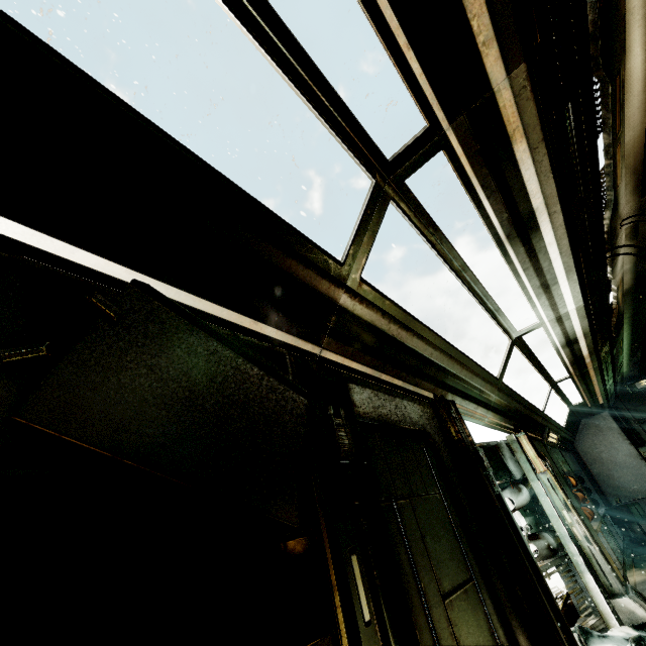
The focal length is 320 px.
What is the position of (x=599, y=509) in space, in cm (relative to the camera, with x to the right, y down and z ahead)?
(933, 630, 1092)

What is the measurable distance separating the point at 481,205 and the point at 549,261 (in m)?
1.39

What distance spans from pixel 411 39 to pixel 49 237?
1770 mm

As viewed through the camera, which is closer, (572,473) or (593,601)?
(593,601)

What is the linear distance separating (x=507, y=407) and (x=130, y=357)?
548 cm

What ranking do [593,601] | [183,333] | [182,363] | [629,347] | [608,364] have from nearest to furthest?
[182,363], [183,333], [593,601], [608,364], [629,347]

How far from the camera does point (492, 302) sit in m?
3.69

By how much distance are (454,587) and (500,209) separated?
262cm

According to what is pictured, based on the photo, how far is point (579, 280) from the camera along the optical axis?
373cm

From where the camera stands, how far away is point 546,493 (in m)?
5.43

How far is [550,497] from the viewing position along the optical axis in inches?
212

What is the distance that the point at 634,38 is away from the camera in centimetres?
237

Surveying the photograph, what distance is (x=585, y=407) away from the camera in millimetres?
10211

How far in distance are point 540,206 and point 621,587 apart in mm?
5538

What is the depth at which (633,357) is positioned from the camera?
33.2ft

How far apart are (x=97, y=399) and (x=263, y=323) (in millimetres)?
868

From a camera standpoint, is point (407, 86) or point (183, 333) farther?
point (407, 86)

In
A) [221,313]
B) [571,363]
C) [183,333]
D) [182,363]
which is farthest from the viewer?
[571,363]

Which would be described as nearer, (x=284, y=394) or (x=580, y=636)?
(x=284, y=394)

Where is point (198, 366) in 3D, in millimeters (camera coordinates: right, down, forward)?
(-487, 172, 1263)

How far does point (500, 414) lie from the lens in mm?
4898

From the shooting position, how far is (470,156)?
83.5 inches

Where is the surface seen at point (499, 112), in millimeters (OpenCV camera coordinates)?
(1049, -1253, 1923)
